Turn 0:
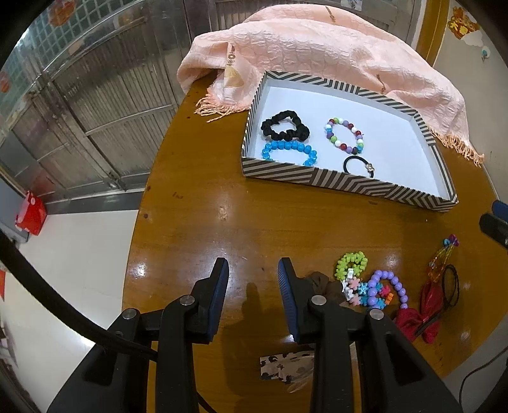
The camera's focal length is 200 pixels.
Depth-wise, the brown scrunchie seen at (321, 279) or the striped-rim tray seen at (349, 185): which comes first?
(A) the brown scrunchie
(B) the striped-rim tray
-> (A) the brown scrunchie
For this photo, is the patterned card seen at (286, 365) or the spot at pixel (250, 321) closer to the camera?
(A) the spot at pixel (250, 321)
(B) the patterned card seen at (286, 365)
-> (B) the patterned card seen at (286, 365)
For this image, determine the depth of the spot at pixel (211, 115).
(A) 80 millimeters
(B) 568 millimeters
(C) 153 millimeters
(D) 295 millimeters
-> (D) 295 millimeters
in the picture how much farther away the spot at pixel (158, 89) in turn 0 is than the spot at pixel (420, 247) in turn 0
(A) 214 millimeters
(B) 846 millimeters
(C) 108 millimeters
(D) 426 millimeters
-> (D) 426 millimeters
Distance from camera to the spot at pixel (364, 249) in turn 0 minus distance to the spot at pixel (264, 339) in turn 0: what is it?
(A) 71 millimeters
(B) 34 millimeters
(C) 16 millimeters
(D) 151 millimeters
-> (B) 34 millimeters
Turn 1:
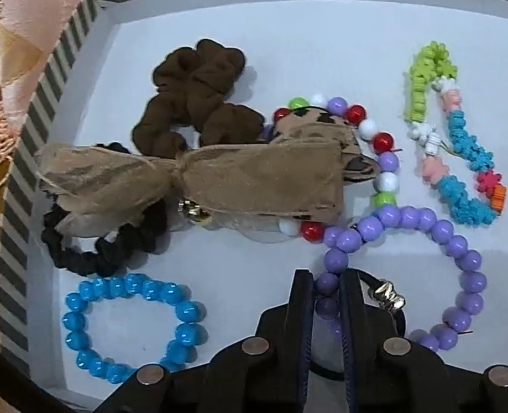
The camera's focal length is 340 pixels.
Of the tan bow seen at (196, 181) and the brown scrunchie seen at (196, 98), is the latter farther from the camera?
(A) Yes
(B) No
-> (A) Yes
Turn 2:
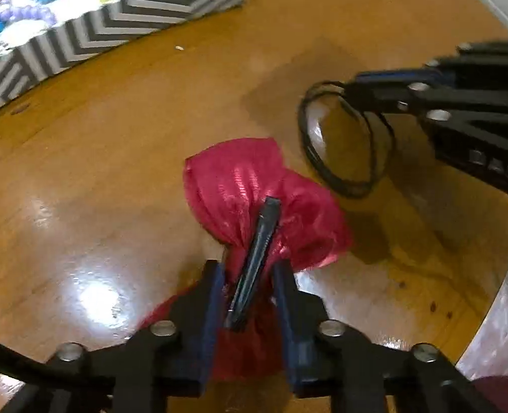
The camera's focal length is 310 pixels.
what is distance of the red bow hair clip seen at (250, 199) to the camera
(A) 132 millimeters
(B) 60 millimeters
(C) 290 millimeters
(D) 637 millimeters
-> (A) 132 millimeters
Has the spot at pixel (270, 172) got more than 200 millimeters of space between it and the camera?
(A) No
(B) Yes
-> (A) No
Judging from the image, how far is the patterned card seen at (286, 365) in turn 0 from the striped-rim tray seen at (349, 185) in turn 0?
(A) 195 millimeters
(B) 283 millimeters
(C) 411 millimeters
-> (A) 195 millimeters
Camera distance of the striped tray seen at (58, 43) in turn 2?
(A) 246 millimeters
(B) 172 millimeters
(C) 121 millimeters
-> (C) 121 millimeters
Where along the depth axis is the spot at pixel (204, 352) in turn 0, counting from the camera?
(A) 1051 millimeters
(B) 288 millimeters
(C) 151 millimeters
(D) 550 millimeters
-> (C) 151 millimeters
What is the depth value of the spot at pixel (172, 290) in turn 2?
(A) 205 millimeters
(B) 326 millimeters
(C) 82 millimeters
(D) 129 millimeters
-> (D) 129 millimeters
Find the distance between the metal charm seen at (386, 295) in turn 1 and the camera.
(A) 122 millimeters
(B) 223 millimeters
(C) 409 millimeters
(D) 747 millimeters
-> (A) 122 millimeters
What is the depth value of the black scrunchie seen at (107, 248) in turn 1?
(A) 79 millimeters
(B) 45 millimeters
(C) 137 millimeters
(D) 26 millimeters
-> (C) 137 millimeters
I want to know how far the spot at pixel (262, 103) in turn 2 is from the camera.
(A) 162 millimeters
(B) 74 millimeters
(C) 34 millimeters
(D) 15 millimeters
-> (A) 162 millimeters
